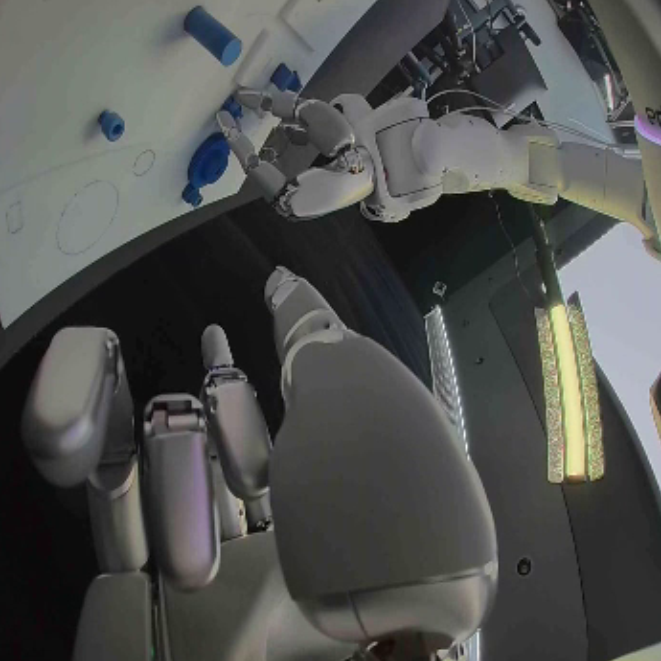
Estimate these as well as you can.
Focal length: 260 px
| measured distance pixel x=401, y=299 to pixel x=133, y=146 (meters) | 2.6 |
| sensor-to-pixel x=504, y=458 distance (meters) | 1.6 |
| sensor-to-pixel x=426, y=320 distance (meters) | 3.2 |
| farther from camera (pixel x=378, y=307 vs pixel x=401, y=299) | pixel x=401, y=299 |
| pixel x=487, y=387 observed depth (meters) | 2.0 |
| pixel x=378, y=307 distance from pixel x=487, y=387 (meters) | 1.2 |
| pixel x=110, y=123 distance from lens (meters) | 0.1 |
